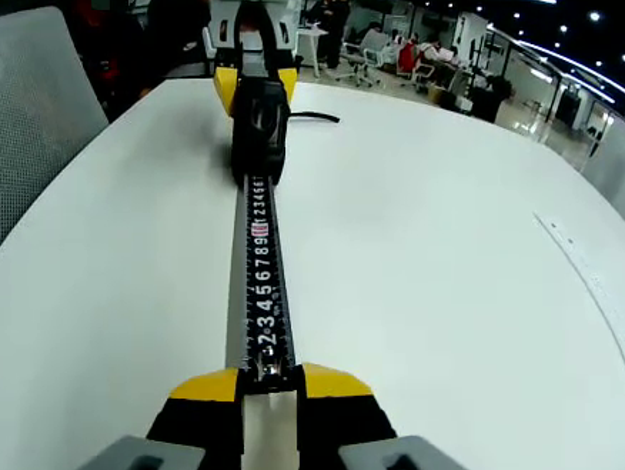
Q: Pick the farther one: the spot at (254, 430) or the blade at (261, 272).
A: The blade at (261, 272).
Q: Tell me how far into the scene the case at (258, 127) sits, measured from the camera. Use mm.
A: 227 millimetres.
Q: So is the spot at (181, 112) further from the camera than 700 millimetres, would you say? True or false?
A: False.
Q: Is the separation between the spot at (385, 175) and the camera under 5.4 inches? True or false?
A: False.
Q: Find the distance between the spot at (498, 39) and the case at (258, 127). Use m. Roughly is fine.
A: 6.06 metres.
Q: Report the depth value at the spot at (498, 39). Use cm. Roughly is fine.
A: 382 centimetres.
